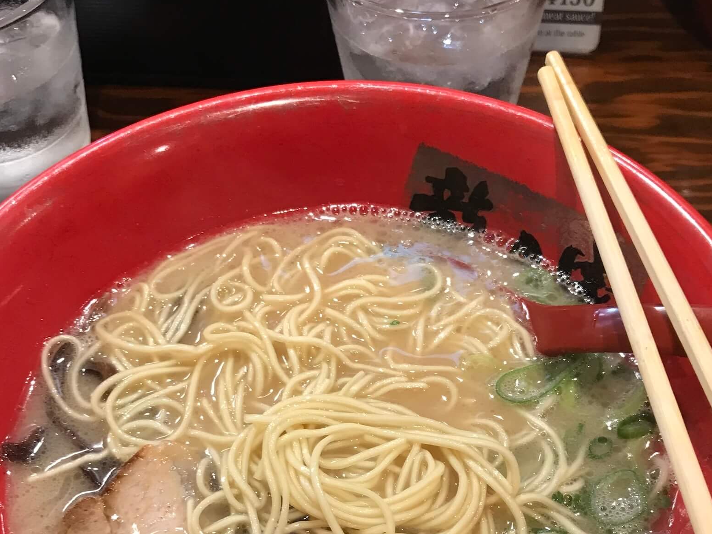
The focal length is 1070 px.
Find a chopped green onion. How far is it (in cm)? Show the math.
Location: (534, 378)
Edges: (498, 394), (576, 360)
Size in the image = √((576 − 498)² + (394 − 360)²) = 85 px
Real size ≈ 2.1 cm
Depth = focal length × real size / size in the image = 1070 × 2.1 / 85 = 26.4 cm
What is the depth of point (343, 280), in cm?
28.9
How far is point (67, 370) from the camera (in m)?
0.27
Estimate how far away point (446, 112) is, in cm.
26.4
